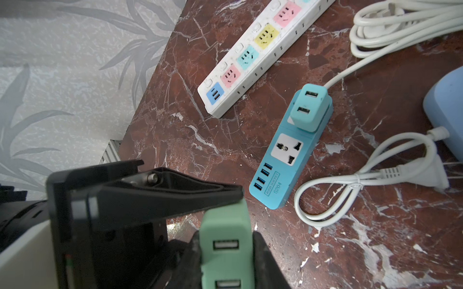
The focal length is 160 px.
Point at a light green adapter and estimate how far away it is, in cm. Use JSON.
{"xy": [225, 231], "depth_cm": 7.7}
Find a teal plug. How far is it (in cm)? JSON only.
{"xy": [314, 99], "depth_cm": 17.5}
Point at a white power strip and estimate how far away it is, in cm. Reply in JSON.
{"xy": [285, 19], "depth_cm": 26.5}
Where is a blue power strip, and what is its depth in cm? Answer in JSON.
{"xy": [293, 143], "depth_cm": 22.3}
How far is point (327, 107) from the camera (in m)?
0.191
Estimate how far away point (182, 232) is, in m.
0.342
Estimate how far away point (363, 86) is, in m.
0.216
